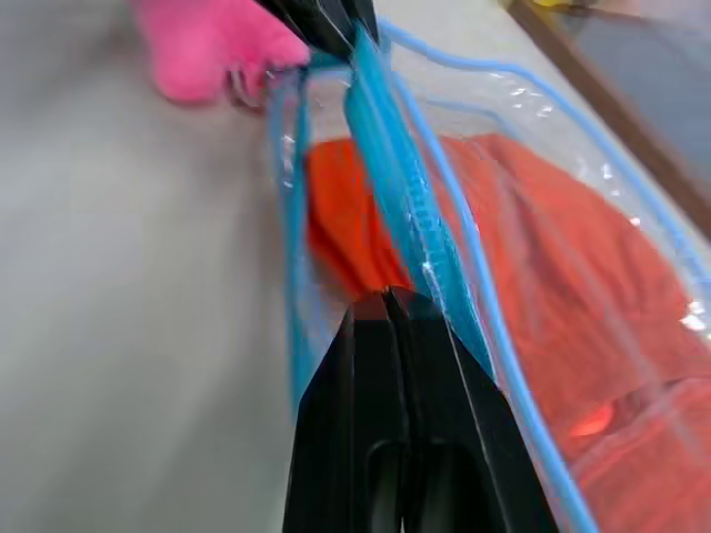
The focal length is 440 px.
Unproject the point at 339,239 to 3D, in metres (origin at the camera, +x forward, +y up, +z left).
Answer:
(0.163, 0.010, 0.004)

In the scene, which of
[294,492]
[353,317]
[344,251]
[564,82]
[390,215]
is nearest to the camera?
[294,492]

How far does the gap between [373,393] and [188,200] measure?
14.2 centimetres

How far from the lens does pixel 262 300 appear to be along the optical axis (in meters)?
0.162

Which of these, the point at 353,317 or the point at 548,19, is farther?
the point at 548,19

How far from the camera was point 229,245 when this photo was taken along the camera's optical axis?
171 mm

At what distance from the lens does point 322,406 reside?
64 millimetres

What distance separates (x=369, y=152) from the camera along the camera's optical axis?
110 millimetres

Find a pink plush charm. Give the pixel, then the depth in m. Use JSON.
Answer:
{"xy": [211, 44], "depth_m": 0.190}

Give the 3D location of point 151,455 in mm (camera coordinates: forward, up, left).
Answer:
(123, -54, 56)

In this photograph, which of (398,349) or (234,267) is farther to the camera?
(234,267)

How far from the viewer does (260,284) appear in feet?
0.541

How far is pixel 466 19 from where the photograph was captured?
0.391 metres

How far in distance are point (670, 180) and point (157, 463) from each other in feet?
1.252

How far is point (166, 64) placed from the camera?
19.0 centimetres

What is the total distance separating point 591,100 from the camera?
0.372 metres

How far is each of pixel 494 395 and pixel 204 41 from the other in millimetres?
190
